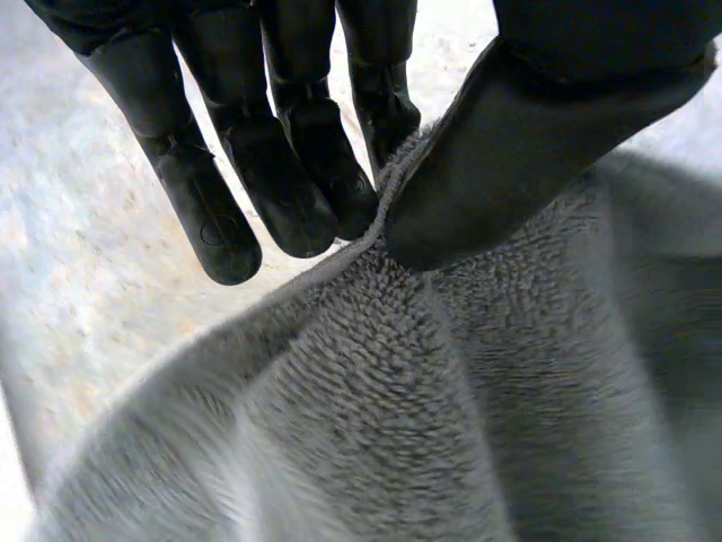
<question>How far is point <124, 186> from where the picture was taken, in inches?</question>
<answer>25.3 inches</answer>
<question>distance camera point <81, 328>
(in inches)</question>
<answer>22.7 inches</answer>
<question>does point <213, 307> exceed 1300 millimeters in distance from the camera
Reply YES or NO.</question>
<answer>NO</answer>
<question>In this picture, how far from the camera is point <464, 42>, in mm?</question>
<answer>718 millimeters</answer>
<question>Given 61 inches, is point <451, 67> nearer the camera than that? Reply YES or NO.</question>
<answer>YES</answer>
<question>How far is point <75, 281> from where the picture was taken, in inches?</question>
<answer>23.5 inches</answer>
